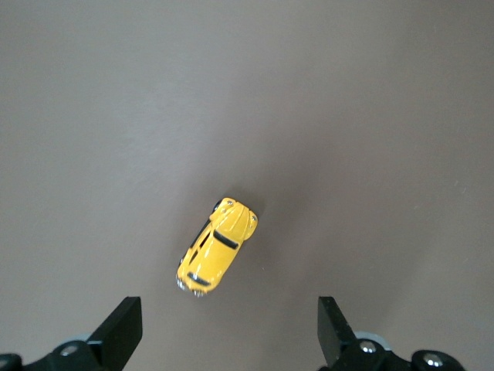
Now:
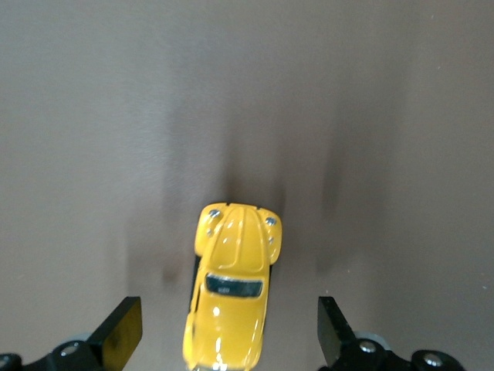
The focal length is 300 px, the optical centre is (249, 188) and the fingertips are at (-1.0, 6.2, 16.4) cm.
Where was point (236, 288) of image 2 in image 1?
[227, 241]
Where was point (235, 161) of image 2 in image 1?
[244, 178]
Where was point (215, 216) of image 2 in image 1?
[229, 204]
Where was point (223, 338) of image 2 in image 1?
[205, 263]
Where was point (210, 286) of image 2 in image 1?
[215, 234]
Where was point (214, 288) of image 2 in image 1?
[216, 236]
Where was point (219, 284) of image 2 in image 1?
[219, 235]
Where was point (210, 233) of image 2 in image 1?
[224, 211]
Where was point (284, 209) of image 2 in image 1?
[261, 215]
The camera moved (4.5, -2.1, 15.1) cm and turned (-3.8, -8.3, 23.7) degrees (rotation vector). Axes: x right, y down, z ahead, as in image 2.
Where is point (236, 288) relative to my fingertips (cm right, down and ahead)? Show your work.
In image 1: (227, 241)
Lens distortion: small
With the camera's turn undone = (227, 241) rotated by (3.8, 8.3, -23.7) degrees = (288, 217)
Parallax in y = 217 - 288 = -71 px
Pixels from centre = 217 - 188 = 29 px
Depth = (focal length · move down - pixels from centre · move ahead) / parallax = (300 · (-2.1) - 29 · 15.1) / (-71) = (-630 - 437.9) / (-71) = -1067.9 / (-71) = 15.0 cm
Right of the camera = (x - centre x) · depth / focal length = (236 - 249) · 15.0 / 300 = -0.7 cm
Down from the camera = (y - centre y) · depth / focal length = (288 - 188) · 15.0 / 300 = 5.0 cm
From the fingertips = (right, down, depth) - fingertips = (-0.7, 5.0, 15.0) - (-1.0, 6.2, 16.4) = (0.3, -1.2, -1.4) cm
Between the fingers? maybe
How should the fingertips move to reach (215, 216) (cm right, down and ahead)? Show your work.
In image 1: (229, 204)
Lens distortion: small
With the camera's turn undone = (229, 204) rotated by (3.8, 8.3, -23.7) degrees = (275, 182)
Parallax in x = 275 - 215 = 60 px
Pixels from centre = 275 - 249 = 26 px
Depth = (focal length · move right - pixels from centre · move ahead) / parallax = (300 · 4.5 - 26 · 15.1) / 60 = (1350 - 392.6) / 60 = 957.4 / 60 = 16.0 cm
Right of the camera = (x - centre x) · depth / focal length = (215 - 249) · 16.0 / 300 = -1.8 cm
Down from the camera = (y - centre y) · depth / focal length = (216 - 188) · 16.0 / 300 = 1.5 cm
From the fingertips = (right, down, depth) - fingertips = (-1.8, 1.5, 16.0) - (-1.0, 6.2, 16.4) = (-0.8, -4.7, -0.4) cm
Between the fingers? no
